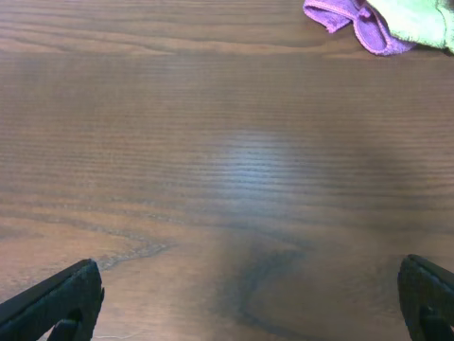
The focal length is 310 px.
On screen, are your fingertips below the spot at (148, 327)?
no
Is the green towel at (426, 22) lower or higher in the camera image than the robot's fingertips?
higher
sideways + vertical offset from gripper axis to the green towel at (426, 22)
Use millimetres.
right 150 millimetres; up 77 millimetres
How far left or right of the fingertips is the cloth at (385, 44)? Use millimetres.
right 128 millimetres
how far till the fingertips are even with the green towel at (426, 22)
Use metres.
roughly 0.209 metres
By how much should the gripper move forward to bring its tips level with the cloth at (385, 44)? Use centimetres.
roughly 22.9 centimetres
